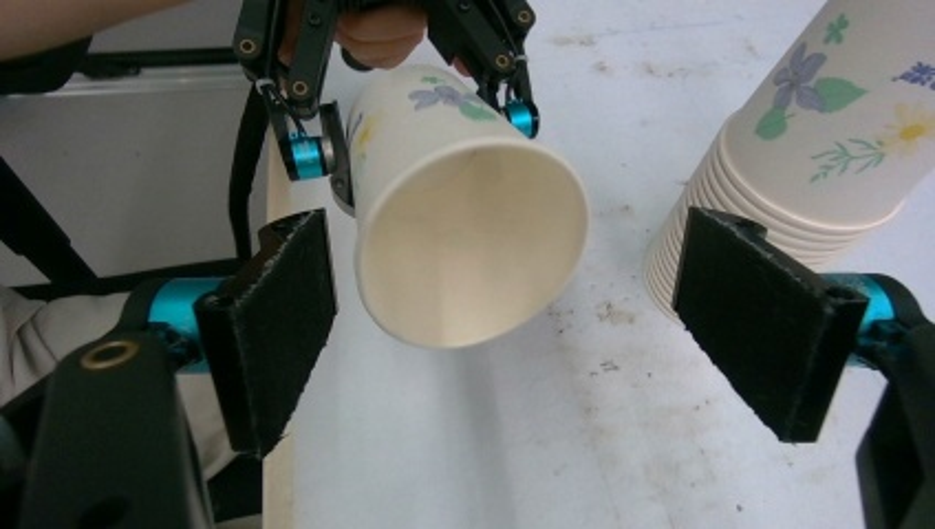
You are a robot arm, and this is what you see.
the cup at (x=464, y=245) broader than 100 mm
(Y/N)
N.
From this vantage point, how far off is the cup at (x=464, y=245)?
175 mm.
